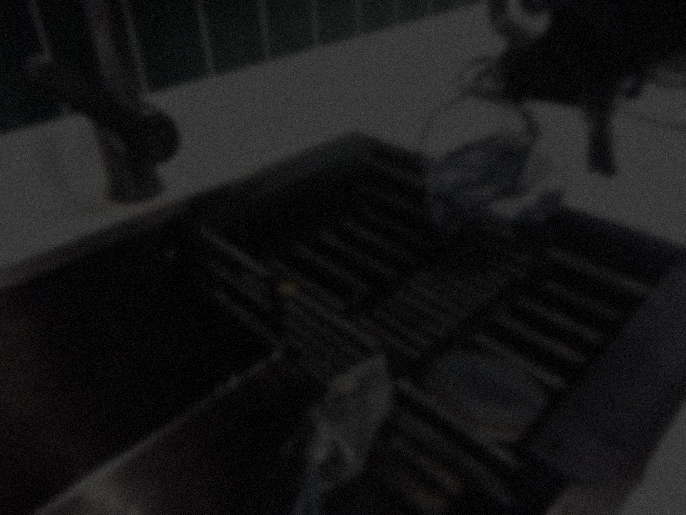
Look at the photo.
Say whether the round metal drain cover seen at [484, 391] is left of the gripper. Nope
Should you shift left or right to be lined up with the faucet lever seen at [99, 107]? left
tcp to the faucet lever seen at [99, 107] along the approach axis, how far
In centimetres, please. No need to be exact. 31
